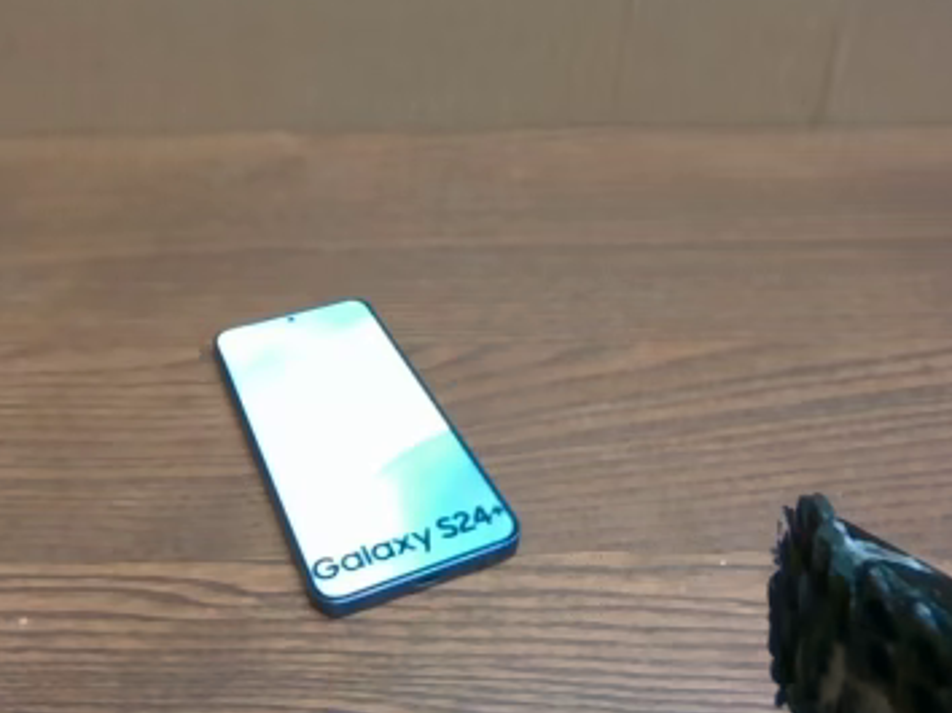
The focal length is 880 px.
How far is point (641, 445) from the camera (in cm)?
34.7
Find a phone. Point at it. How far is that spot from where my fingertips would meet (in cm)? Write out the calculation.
Where the fingertips would meet: pixel (365, 553), depth ≈ 9.5 cm
Phone: pixel (399, 515), depth ≈ 30.5 cm
Forward = object depth − fingertip depth = 30.5 − 9.5 = 21.0 cm
Right of the fingertips ≈ 1.0 cm
Down from the fingertips ≈ 6.1 cm
Distance = √(forward² + right² + down²) = √(21.0² + 1.0² + 6.1²) = 21.9 cm
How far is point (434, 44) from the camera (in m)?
0.60
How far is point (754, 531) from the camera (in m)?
0.31
